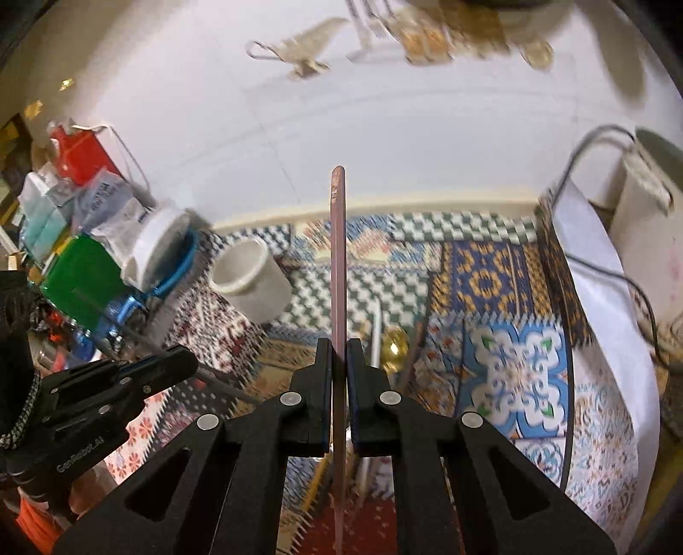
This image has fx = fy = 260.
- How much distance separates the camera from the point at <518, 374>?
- 21.2 cm
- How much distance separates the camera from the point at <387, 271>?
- 35.4 cm
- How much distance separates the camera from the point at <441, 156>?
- 30.4 cm
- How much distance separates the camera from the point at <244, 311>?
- 34.1 cm
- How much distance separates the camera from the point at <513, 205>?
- 30.8 cm
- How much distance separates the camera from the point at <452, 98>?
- 23.3 cm
